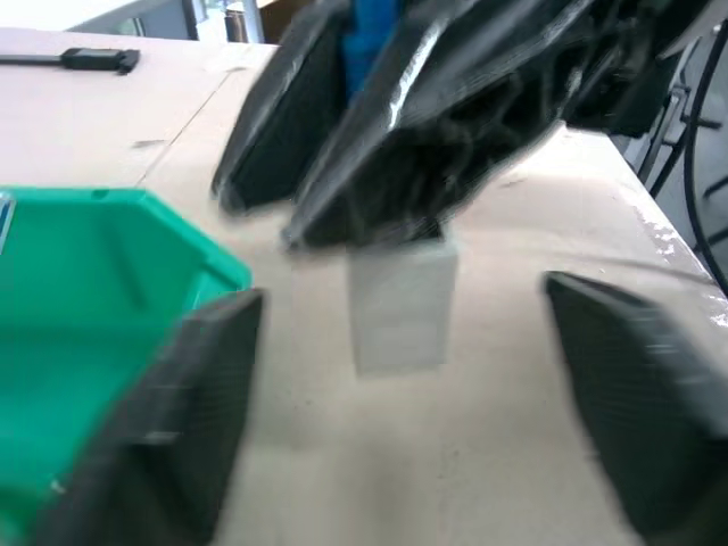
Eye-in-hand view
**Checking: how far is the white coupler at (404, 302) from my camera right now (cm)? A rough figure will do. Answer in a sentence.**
From the lens, the white coupler at (404, 302) is about 11 cm away.

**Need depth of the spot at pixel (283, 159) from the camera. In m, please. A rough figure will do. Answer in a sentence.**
The spot at pixel (283, 159) sits 0.08 m from the camera.

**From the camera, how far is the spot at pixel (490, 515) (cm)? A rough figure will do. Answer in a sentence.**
From the viewpoint of this photo, the spot at pixel (490, 515) is 16 cm away.

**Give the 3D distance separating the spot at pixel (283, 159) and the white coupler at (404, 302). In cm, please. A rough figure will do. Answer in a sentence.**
The actual distance between the spot at pixel (283, 159) and the white coupler at (404, 302) is close to 4 cm.

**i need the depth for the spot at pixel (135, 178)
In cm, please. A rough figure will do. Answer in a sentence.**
The camera is separated from the spot at pixel (135, 178) by 34 cm.

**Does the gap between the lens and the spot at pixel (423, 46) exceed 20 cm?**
no

